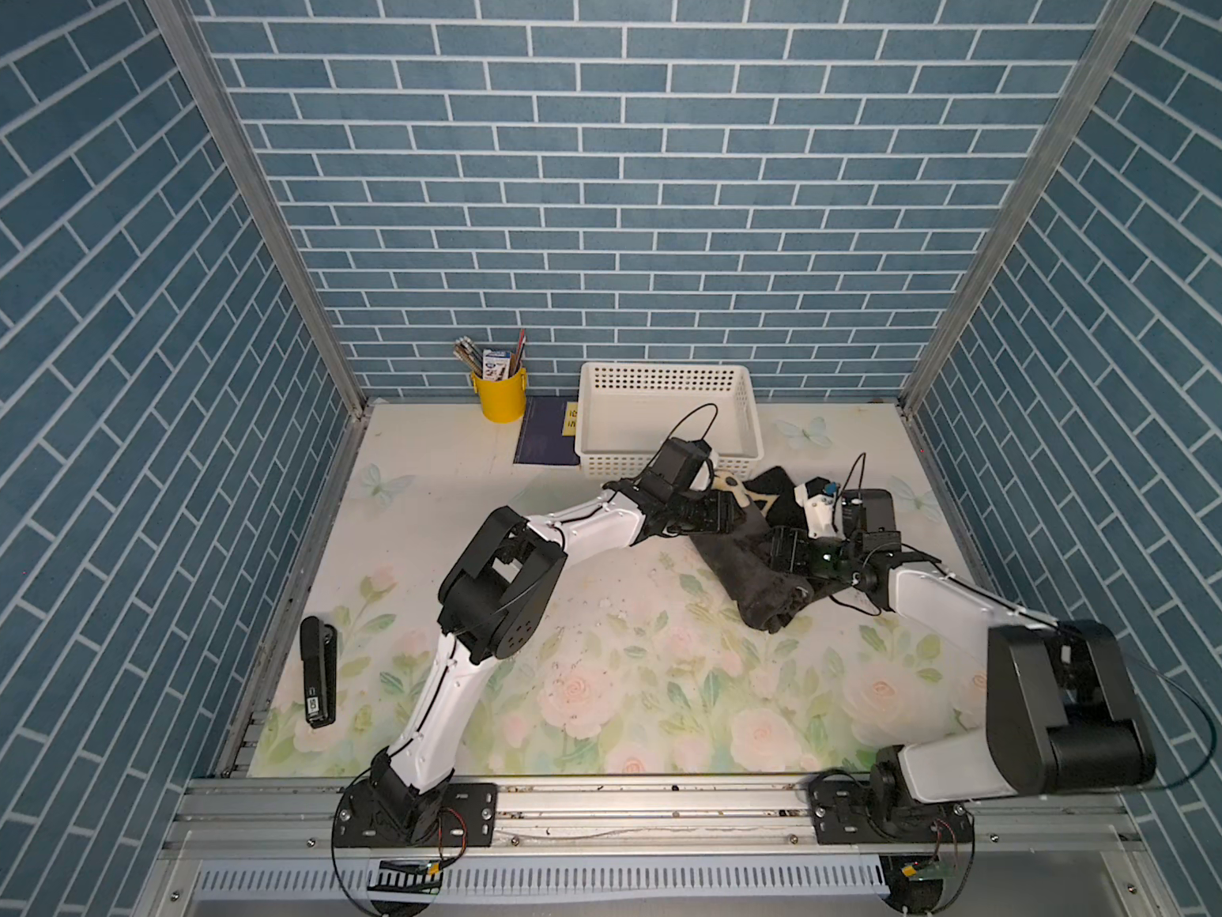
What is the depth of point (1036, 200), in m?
0.91
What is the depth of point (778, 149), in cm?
87.1
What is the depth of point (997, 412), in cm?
99.9
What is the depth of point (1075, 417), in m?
0.83
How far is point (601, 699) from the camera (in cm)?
84.9
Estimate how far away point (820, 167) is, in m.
0.89
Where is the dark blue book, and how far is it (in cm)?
(544, 414), 119.7 cm
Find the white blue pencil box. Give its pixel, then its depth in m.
(496, 364), 1.072 m
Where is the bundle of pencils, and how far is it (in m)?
(463, 348), 1.074 m
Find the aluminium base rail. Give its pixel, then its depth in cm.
(1028, 849), 73.0 cm
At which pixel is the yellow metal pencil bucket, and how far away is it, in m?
(502, 401), 1.165 m
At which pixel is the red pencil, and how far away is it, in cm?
(522, 339), 112.9 cm
